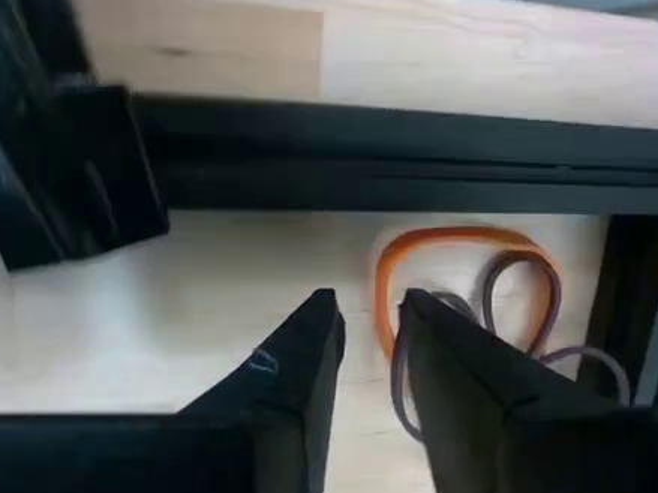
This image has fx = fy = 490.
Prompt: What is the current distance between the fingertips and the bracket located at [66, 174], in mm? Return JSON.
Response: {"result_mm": 68}

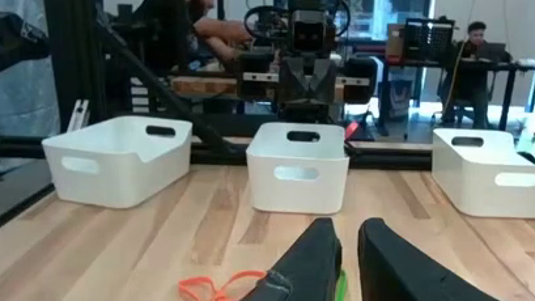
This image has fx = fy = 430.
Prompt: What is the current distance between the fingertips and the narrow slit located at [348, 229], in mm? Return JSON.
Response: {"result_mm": 438}

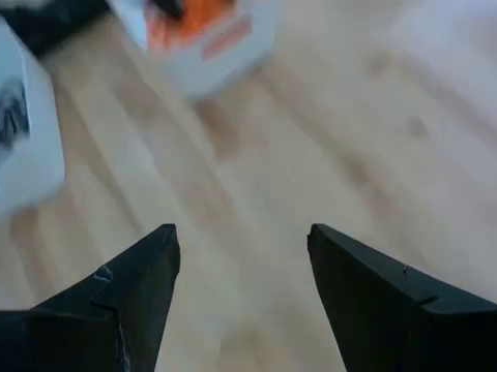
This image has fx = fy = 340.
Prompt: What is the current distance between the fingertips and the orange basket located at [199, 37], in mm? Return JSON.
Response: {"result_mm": 235}

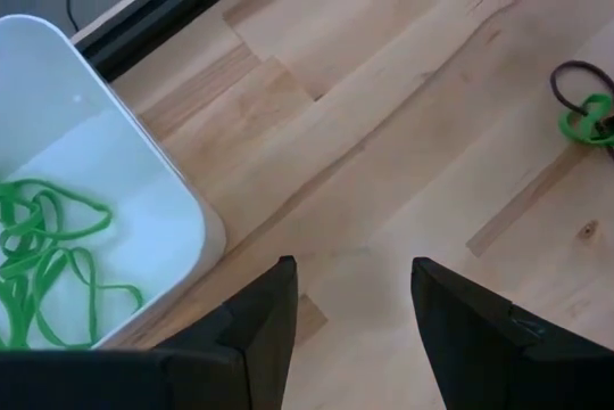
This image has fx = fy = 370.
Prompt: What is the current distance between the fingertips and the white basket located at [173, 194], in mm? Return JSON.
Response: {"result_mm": 159}

